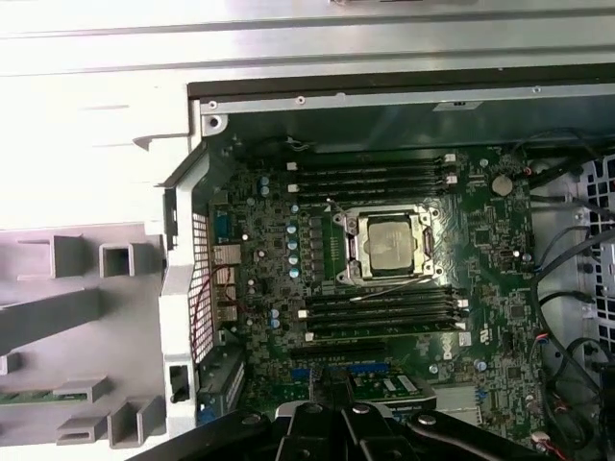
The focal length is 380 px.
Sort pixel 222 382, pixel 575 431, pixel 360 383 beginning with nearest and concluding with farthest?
pixel 222 382 < pixel 360 383 < pixel 575 431

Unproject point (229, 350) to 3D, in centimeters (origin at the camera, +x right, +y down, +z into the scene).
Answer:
(-6.8, 10.4, 34.1)

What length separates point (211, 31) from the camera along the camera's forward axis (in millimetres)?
387

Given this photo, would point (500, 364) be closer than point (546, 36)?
Yes

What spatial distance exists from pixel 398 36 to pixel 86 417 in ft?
1.608

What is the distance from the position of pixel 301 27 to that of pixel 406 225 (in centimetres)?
22.9

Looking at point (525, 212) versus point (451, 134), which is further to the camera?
point (525, 212)

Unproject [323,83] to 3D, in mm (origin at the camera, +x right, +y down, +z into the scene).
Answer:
(10, -86, 215)

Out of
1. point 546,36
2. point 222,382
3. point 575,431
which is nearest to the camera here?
point 222,382

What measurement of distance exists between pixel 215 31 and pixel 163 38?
53 millimetres

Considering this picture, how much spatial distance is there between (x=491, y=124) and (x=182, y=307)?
0.269 m

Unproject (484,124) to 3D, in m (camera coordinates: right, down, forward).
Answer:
(0.143, -0.088, 0.302)

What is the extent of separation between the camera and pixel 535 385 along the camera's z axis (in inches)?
14.27

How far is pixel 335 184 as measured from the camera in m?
0.363

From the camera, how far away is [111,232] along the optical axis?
14.77 inches

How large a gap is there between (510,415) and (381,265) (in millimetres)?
193

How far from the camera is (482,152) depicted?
369 mm

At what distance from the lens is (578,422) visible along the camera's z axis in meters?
0.353

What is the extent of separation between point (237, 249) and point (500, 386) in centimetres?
28.1

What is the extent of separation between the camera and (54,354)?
0.369 metres

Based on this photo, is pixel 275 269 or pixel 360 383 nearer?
pixel 360 383

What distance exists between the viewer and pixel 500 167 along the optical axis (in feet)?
1.212

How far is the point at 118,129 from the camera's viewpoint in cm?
38.2
